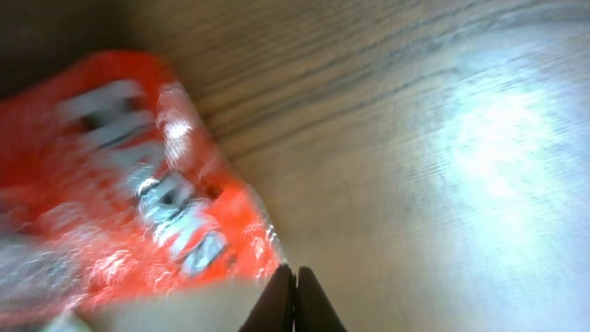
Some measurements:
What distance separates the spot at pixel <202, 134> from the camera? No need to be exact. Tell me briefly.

Roughly 125mm from the viewpoint.

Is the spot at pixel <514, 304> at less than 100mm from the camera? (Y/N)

N

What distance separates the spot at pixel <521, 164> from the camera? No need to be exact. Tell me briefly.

Somewhere near 133mm.

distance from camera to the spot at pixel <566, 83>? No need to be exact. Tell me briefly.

115mm from the camera.

